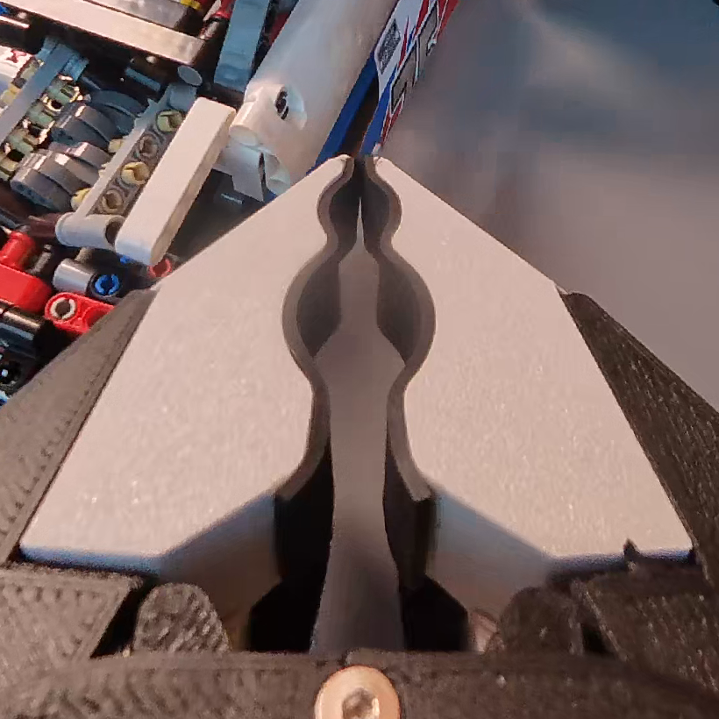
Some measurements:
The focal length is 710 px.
Can you tell how far pixel (200, 473) is from the camera?
A. 3.6 cm
B. 7.5 cm
C. 15.7 cm
B
How far away from the viewer does pixel (252, 250) sit?
A. 18.6 cm
B. 10.3 cm
B
Can you measure pixel (660, 700) to pixel (200, 473)?
A. 4.4 cm
B. 6.6 cm
A
how far apart pixel (39, 452) and pixel (667, 488)
A. 6.4 cm
B. 4.2 cm
A
Order pixel (39, 452) and pixel (599, 169) by distance to the camera: which is closest?
A. pixel (39, 452)
B. pixel (599, 169)
A
Where along the depth axis is pixel (710, 163), counting from the camera?
A. 45.1 cm
B. 30.4 cm
C. 67.0 cm
D. 20.5 cm
D
Please verify whether the lens is less than 3 cm from pixel (660, 700).
A. Yes
B. No
B
Determine whether pixel (667, 488) is located at a distance greater than 3 cm from the camera.
A. Yes
B. No
A
